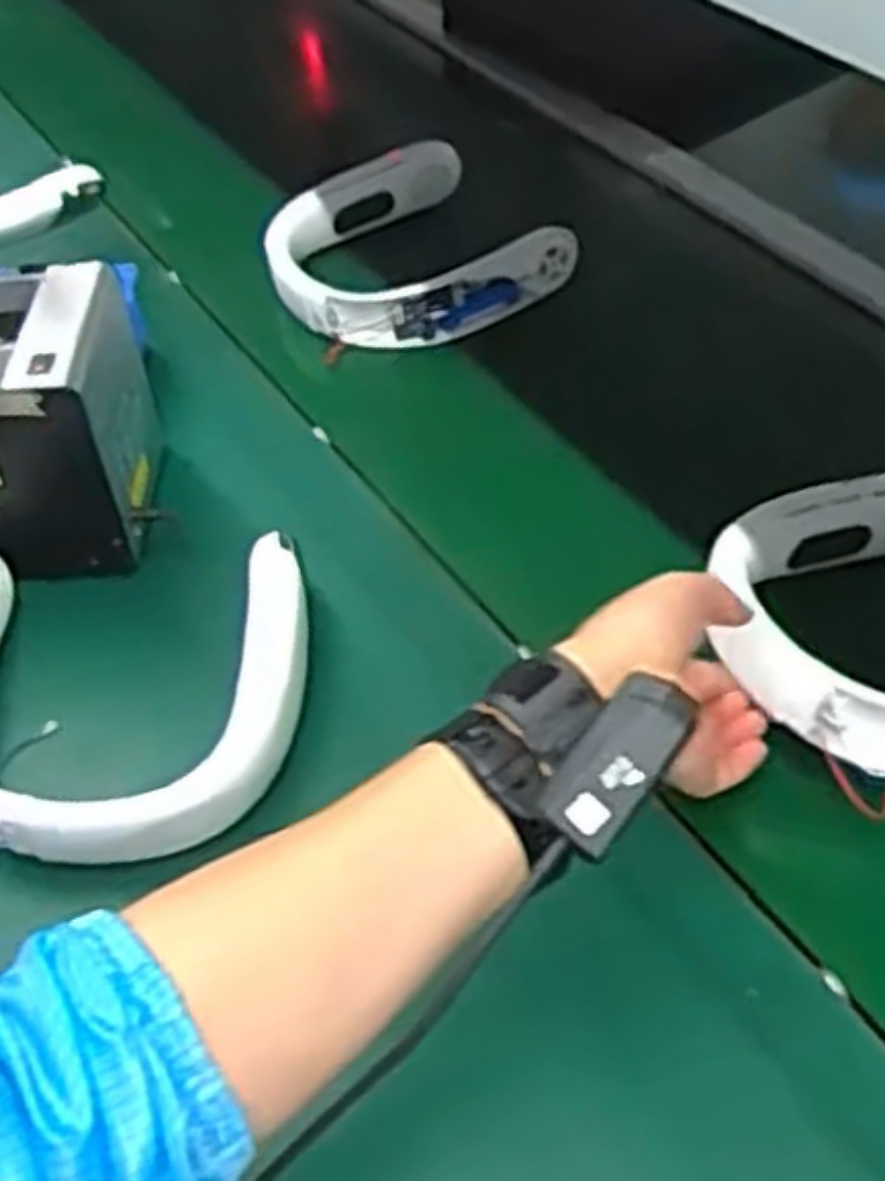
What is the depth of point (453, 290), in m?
0.988
